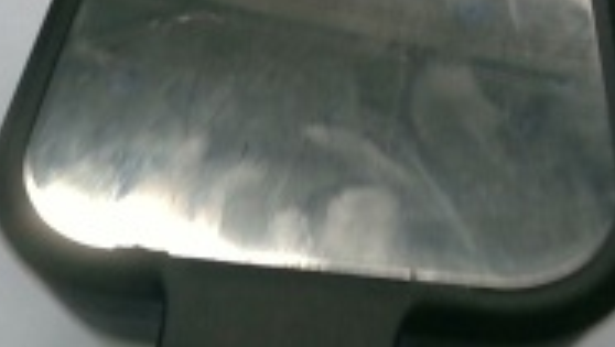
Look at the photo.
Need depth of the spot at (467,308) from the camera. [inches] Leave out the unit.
3
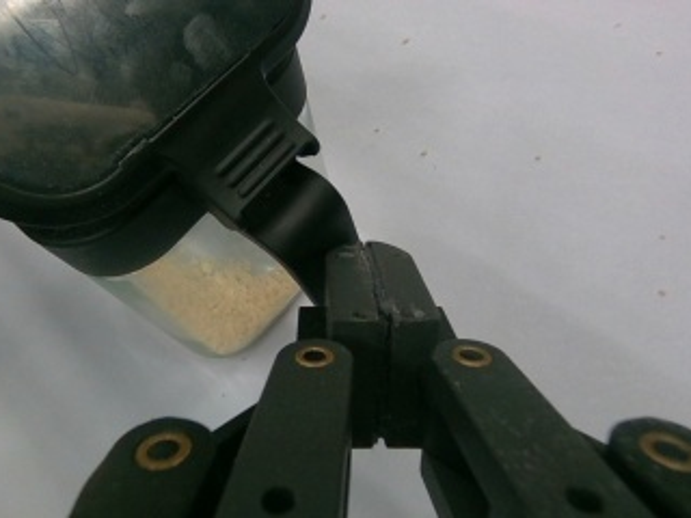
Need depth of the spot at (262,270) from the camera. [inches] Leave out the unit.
7
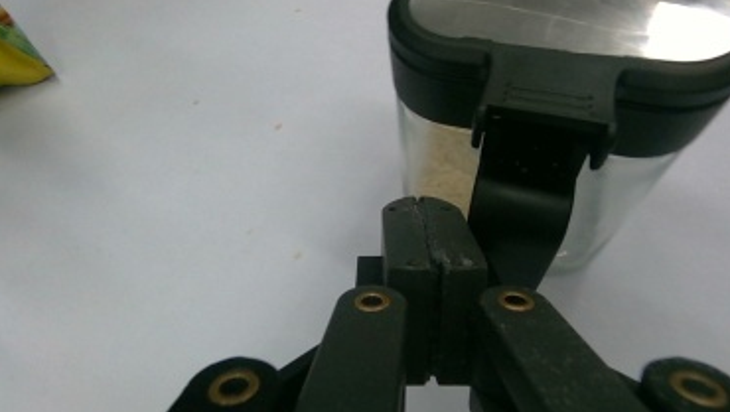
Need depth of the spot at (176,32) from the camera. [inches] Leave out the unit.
10
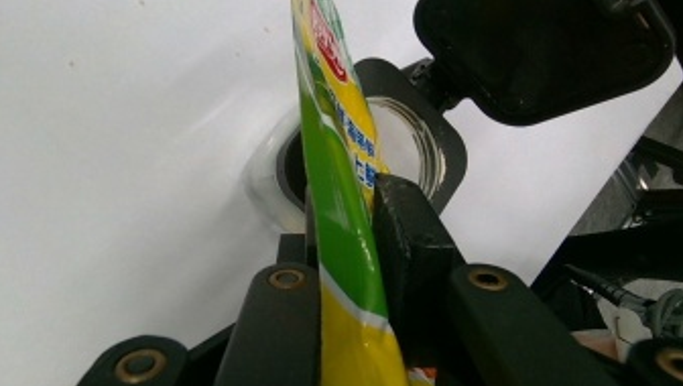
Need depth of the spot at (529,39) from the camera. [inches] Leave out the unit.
7
